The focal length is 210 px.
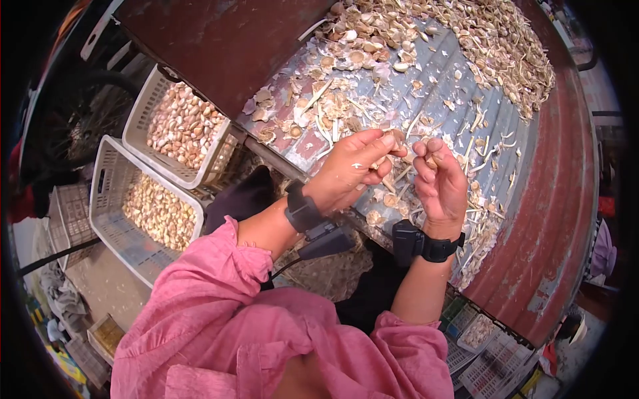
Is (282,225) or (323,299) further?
(323,299)

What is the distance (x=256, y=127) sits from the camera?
293 mm

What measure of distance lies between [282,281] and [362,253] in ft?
0.913

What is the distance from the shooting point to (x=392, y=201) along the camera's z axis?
31.5 centimetres

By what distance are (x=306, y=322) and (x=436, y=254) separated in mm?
203

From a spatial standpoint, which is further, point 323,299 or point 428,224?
point 323,299

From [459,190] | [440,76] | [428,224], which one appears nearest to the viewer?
[459,190]

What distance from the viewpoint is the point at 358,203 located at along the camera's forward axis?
31.1cm

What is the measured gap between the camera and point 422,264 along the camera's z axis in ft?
0.842

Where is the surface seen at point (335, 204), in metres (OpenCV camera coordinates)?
(0.019, 0.006, 0.237)

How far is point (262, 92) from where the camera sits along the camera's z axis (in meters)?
0.281

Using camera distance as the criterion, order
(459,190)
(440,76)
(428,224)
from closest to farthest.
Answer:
1. (459,190)
2. (428,224)
3. (440,76)

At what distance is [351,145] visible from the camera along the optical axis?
233 millimetres

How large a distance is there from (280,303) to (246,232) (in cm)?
20.1

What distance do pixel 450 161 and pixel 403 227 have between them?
112 millimetres

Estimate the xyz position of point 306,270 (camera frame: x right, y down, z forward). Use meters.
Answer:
(-0.042, 0.222, 0.608)

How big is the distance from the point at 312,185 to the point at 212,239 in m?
0.144

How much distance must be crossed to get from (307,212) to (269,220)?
0.048 meters

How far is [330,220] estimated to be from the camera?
253mm

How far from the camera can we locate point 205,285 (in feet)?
0.629

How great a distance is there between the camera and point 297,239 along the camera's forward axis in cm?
25.2

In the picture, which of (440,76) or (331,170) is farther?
(440,76)

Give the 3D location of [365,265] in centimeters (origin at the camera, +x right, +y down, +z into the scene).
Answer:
(17.2, 25.1, 72.9)
